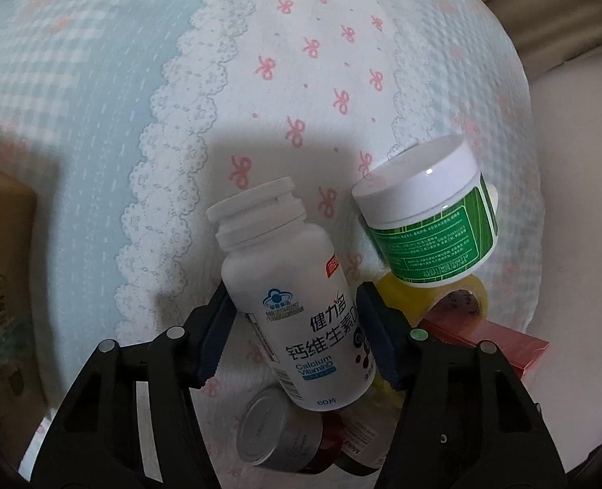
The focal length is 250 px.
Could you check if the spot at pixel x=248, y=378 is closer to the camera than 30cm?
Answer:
Yes
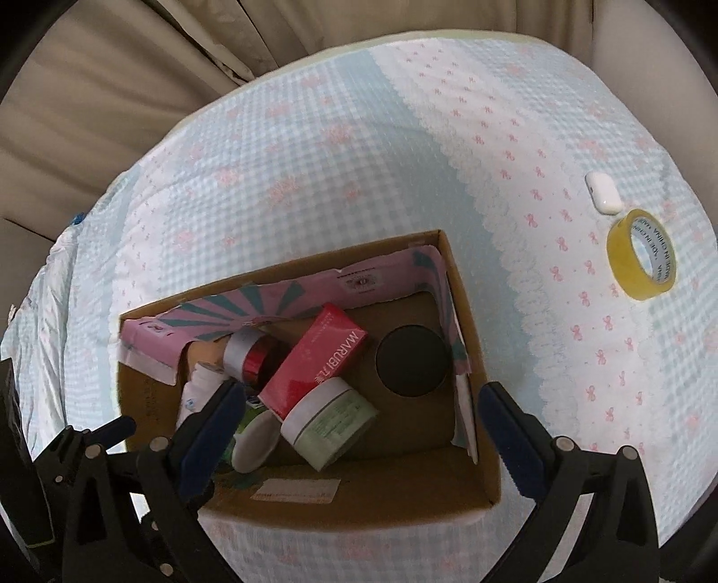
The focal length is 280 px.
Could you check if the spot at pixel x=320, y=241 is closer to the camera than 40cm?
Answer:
Yes
